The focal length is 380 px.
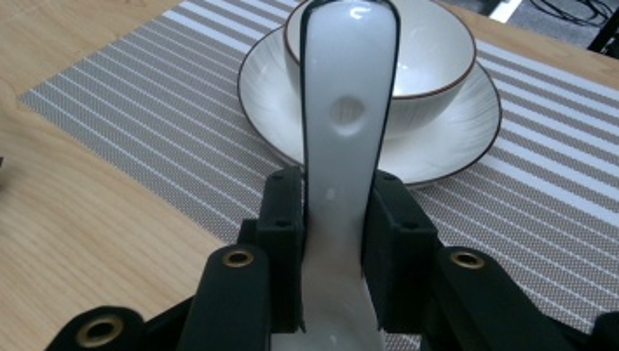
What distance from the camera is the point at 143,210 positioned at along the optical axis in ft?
0.760

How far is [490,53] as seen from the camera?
35.6cm

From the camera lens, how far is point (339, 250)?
96 millimetres

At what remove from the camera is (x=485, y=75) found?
28.1cm

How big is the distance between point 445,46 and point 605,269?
163mm

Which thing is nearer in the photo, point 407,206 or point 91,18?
point 407,206

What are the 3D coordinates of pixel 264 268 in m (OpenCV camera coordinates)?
(-0.008, 0.017, 0.068)

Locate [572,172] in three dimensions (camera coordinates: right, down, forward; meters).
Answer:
(0.184, -0.002, 0.272)

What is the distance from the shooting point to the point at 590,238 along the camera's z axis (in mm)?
239

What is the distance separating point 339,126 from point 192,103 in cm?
23.3

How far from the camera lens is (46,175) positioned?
243mm

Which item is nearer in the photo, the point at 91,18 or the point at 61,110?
the point at 61,110

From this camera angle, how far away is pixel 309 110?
83mm

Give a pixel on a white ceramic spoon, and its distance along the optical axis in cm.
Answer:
(349, 86), 8.1 cm

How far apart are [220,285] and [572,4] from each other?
2011 mm

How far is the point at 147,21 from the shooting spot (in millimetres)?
358

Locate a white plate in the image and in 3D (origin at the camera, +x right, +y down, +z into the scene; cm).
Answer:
(455, 138), at (10.1, -2.5, 26.8)

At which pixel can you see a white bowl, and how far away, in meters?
[429, 48], 0.254 meters

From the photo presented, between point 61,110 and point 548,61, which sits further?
point 548,61

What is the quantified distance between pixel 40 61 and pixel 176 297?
254mm
